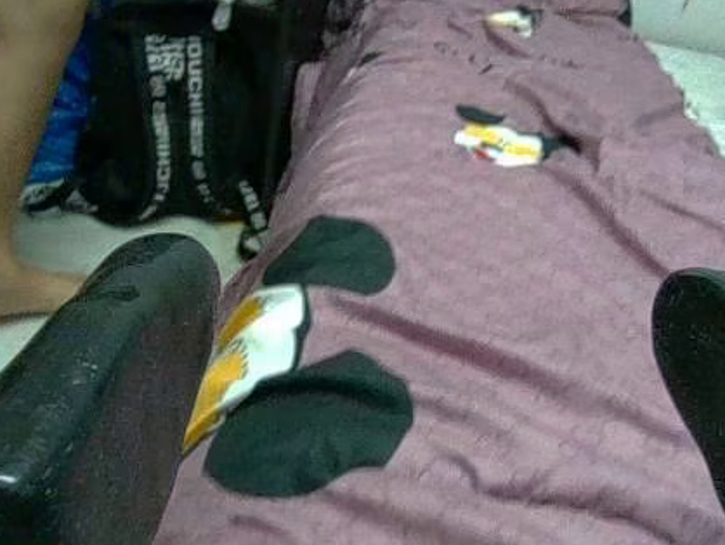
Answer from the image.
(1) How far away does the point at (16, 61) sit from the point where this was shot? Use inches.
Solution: Maybe 32.2 in.
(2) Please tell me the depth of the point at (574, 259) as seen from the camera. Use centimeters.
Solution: Somewhere near 49.4 cm.
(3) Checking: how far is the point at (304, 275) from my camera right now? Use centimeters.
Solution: Around 44.8 cm.
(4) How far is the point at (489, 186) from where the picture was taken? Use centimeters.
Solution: The point at (489, 186) sits about 58.3 cm away.
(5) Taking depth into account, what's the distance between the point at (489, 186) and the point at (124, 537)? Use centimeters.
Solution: ~53.5 cm
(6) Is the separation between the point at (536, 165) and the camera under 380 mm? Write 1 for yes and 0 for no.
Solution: 0
